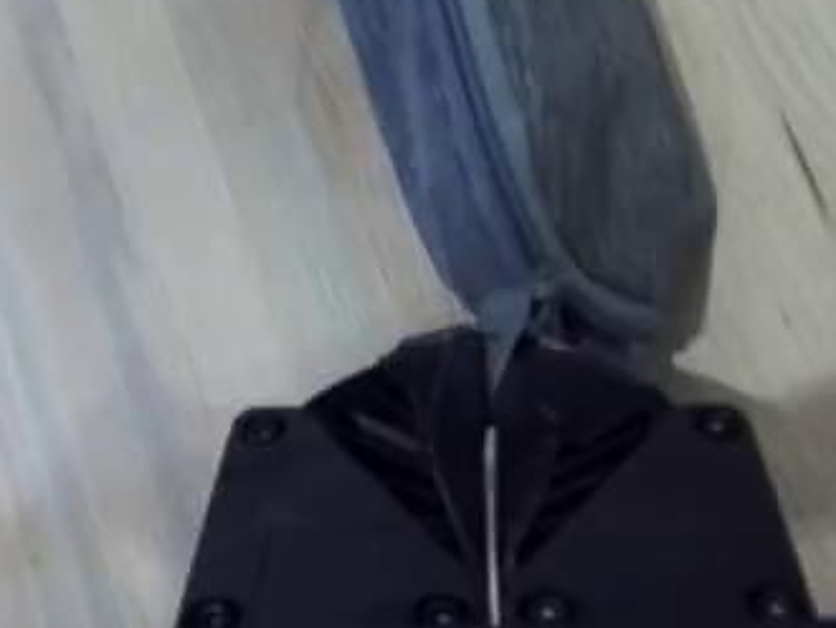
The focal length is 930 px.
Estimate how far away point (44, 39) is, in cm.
36.7
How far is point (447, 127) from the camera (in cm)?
23.0
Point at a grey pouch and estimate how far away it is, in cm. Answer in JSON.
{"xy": [520, 87], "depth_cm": 21.1}
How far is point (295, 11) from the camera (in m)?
0.328
